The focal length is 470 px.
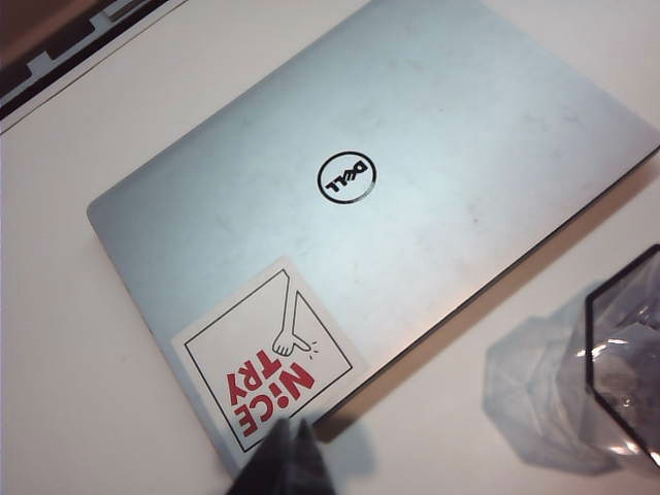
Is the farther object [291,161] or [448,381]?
[291,161]

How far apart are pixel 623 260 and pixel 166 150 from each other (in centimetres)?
31.7

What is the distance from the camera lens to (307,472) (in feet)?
0.266

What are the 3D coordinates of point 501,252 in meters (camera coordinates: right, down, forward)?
(0.096, 0.002, 0.277)

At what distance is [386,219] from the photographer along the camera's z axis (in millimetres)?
298

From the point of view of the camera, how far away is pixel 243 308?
0.963 ft

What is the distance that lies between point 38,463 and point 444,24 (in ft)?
1.347

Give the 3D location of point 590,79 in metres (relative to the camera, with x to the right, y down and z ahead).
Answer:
(0.164, -0.110, 0.307)

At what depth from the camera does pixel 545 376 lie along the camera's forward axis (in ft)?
0.874

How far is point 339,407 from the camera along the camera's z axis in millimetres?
277

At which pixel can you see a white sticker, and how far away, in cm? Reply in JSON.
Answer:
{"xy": [270, 356], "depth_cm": 27.9}

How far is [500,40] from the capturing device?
0.330 metres

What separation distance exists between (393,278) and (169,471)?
7.07 inches

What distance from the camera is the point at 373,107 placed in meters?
0.330

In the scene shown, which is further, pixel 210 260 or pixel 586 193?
pixel 210 260

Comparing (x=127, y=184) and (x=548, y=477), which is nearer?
(x=548, y=477)

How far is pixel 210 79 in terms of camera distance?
1.304 ft

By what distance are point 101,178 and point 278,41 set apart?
0.186 meters

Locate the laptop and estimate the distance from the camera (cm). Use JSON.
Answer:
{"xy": [413, 144], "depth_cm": 31.4}
